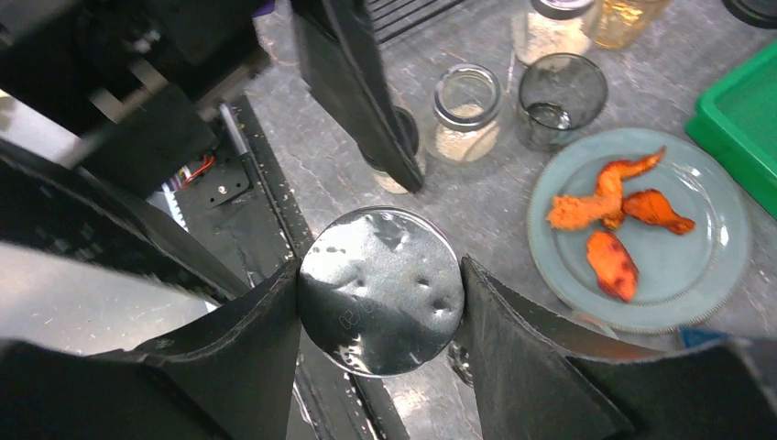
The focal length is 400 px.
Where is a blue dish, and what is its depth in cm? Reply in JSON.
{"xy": [692, 265], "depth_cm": 41.1}
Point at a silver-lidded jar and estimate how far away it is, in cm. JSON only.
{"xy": [467, 128], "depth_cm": 38.5}
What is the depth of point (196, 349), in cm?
6.9
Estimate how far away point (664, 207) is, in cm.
40.4
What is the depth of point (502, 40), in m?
0.502
